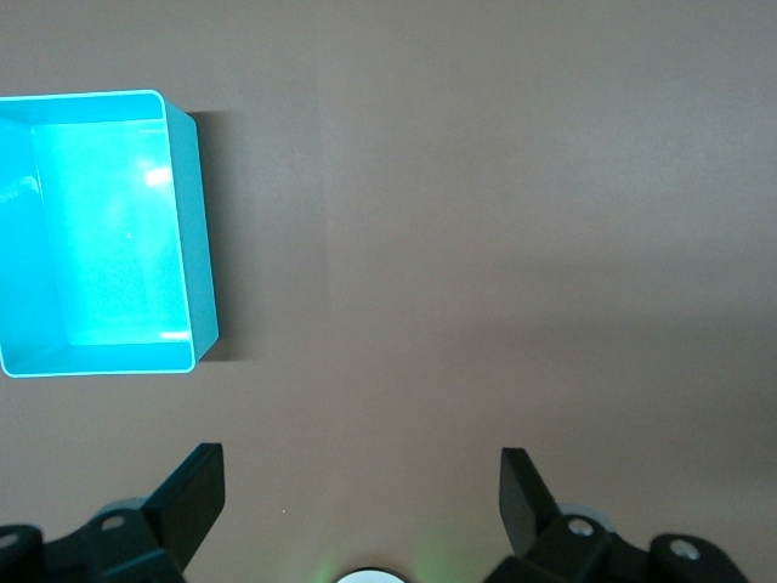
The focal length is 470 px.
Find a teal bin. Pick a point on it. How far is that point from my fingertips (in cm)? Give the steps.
Where the fingertips would meet: at (362, 474), depth ≈ 16.4 cm
Teal bin: at (106, 279), depth ≈ 64.6 cm
Forward = object depth - fingertip depth = 64.6 - 16.4 = 48.2 cm
Right of the fingertips ≈ -38.5 cm
Down from the fingertips ≈ -8.5 cm
Straight-line distance = √(forward² + right² + down²) = √(48.2² + (-38.5)² + (-8.5)²) = 62.3 cm
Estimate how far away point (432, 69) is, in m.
0.583
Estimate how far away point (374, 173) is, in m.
0.609
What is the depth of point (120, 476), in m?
0.702
